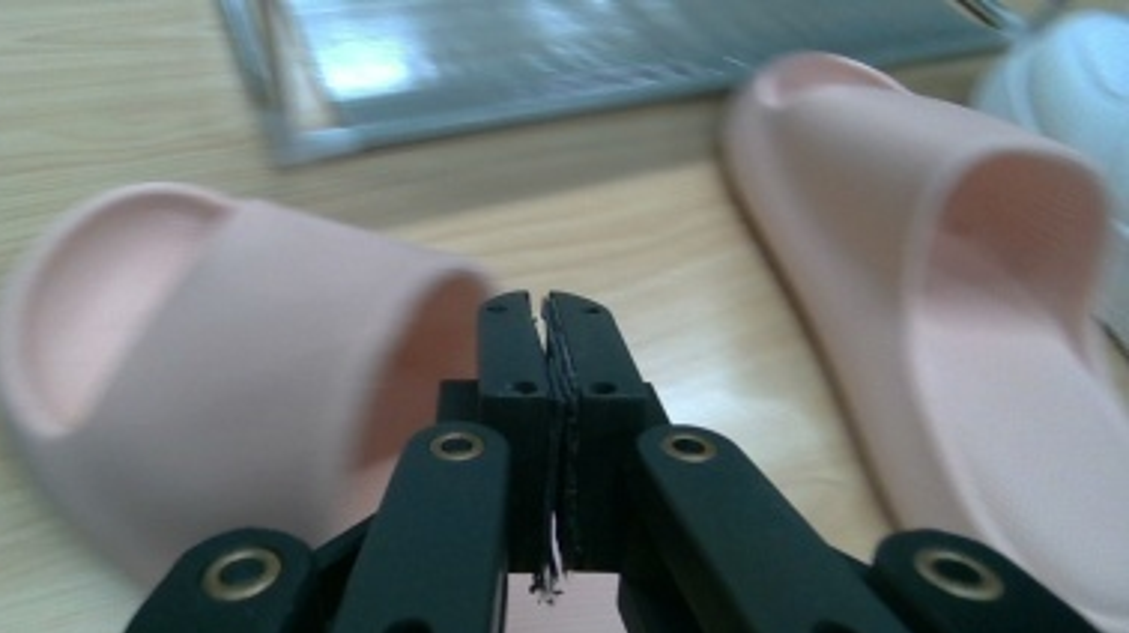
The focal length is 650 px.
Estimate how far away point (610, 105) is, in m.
0.315
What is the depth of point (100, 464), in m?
0.155
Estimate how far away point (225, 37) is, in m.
0.296
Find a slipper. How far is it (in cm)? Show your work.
Position in the image: (888, 249)
Edges: (847, 406), (1095, 286)
Apparent size = √((1095 − 847)² + (406 − 286)²) = 276 px
True size ≈ 10.1 cm
Depth = focal length × true size ÷ apparent size = 650 × 10.1 ÷ 276 = 23.8 cm
